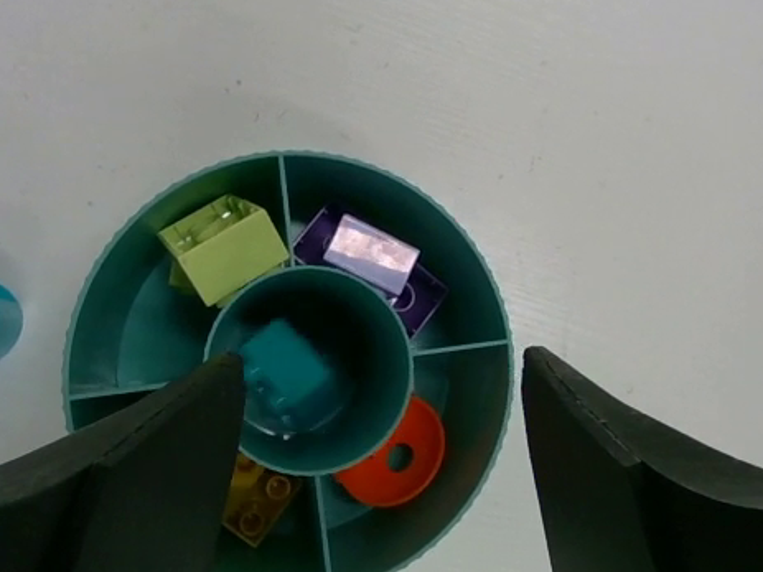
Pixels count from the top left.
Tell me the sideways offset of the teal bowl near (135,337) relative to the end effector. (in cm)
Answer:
11 centimeters left
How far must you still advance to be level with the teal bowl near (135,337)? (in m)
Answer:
roughly 0.07 meters
